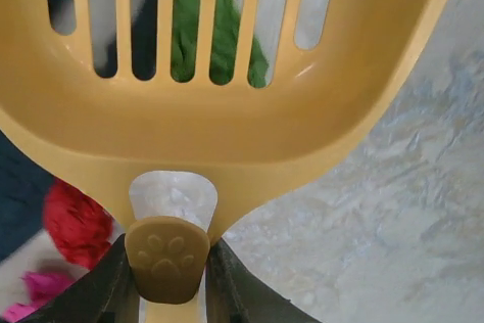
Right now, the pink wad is 88 mm from the gripper tips.
